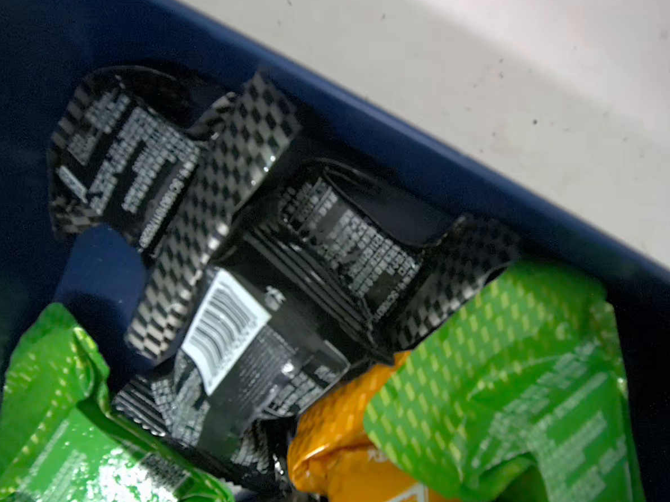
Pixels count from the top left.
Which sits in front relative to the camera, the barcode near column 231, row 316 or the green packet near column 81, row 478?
The barcode

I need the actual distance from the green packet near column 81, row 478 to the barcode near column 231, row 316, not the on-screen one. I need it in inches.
3.0 inches

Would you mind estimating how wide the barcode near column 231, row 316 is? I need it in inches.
0.6 inches

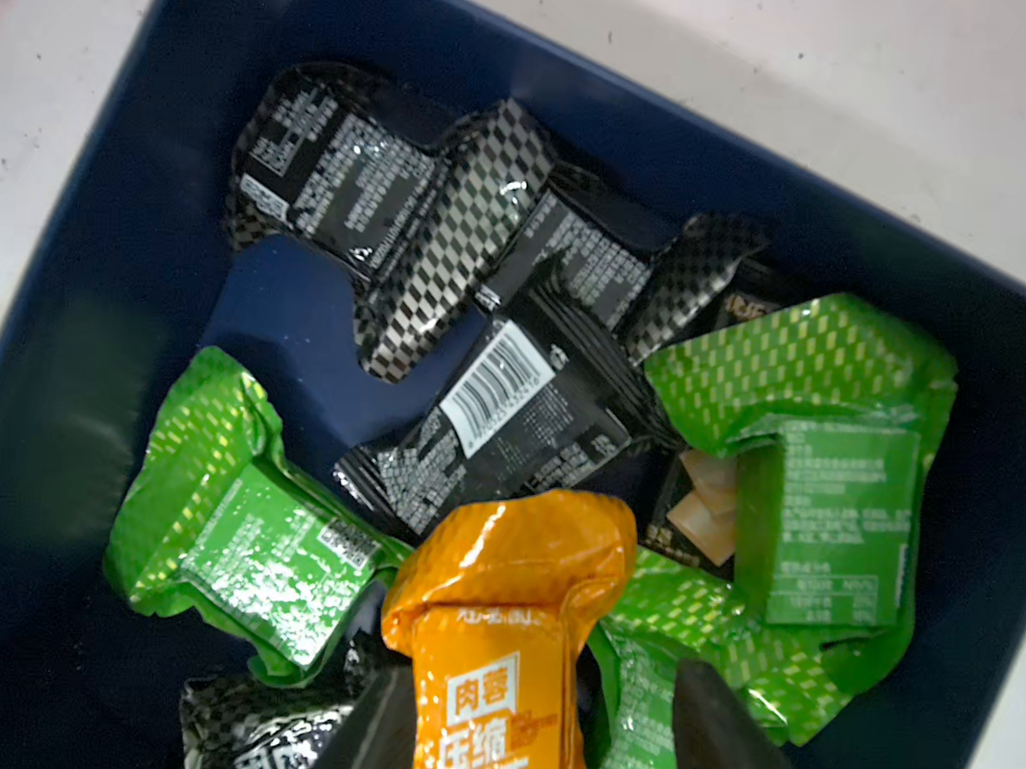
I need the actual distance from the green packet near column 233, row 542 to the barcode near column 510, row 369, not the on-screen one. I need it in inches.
3.2 inches

